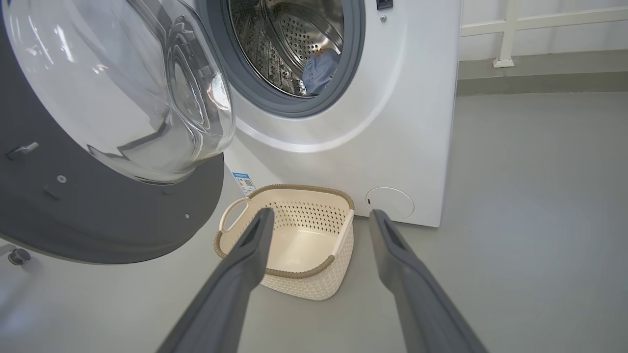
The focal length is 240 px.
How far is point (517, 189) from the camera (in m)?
0.542
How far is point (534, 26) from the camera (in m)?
0.757
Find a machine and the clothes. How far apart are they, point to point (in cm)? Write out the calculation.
Machine: at (392, 122), depth ≈ 39.4 cm
Clothes: at (319, 68), depth ≈ 52.5 cm
Gap in the image plane ≈ 18.7 cm
Depth gap = 52.5 - 39.4 = 13.1 cm
Distance = sqrt(gap in the image plane^2 + depth gap^2) = sqrt(18.7^2 + 13.1^2) = 22.8 cm
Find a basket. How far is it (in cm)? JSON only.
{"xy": [295, 274], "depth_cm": 36.5}
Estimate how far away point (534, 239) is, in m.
0.440
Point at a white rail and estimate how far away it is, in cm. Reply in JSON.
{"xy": [505, 30], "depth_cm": 77.5}
